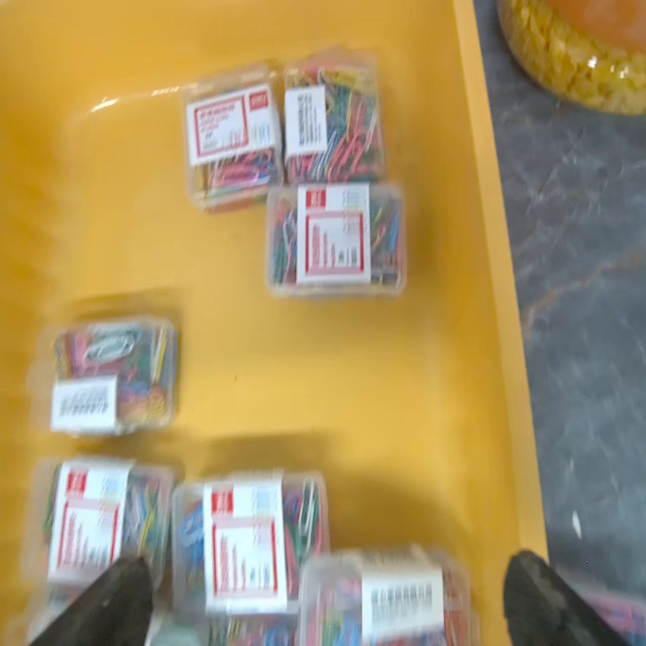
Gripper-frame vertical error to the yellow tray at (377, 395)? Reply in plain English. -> The up/down move of the end effector in its own frame that lines it up with the yellow tray at (377, 395) is 4.0cm down.
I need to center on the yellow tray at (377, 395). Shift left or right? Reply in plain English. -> For alignment with the yellow tray at (377, 395), the direction of travel is right.
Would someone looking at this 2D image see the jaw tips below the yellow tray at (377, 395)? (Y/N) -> Y.
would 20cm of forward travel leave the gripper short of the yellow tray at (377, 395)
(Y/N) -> N
